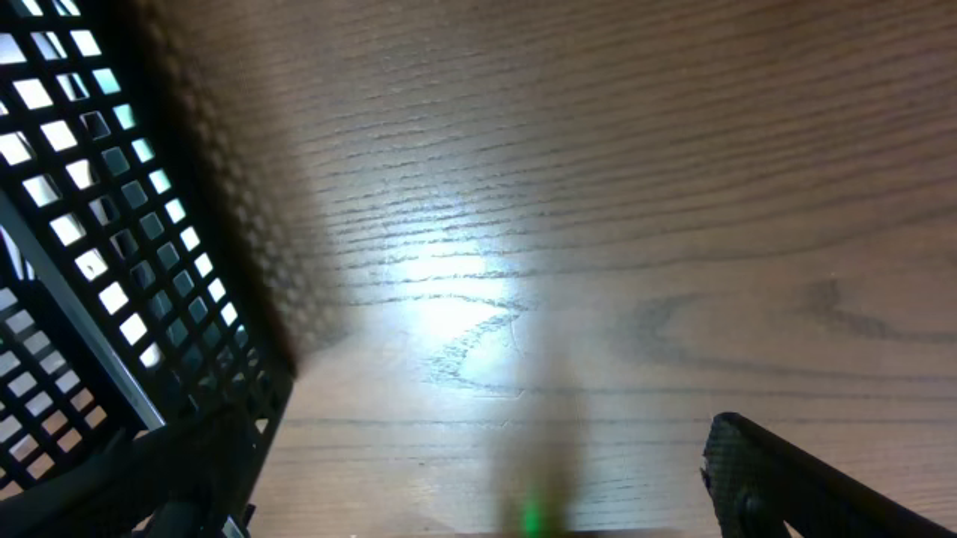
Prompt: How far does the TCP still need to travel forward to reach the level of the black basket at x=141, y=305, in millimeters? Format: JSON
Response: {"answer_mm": 69}

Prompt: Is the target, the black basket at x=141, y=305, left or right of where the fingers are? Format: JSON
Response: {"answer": "left"}

